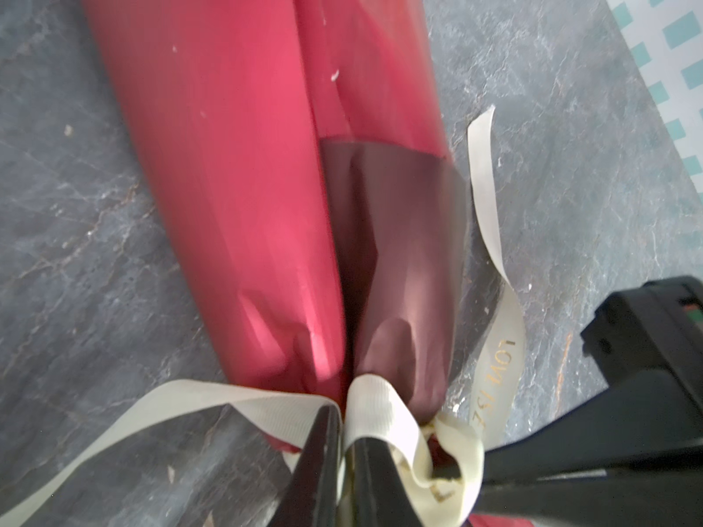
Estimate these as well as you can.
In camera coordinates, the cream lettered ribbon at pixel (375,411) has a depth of 8.8 centimeters.
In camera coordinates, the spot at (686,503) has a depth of 7.9 centimeters.
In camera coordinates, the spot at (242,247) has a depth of 9.4 centimeters.
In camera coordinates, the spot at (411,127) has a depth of 10.2 centimeters.
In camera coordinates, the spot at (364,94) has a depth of 10.1 centimeters.
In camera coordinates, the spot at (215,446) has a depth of 12.6 centimeters.
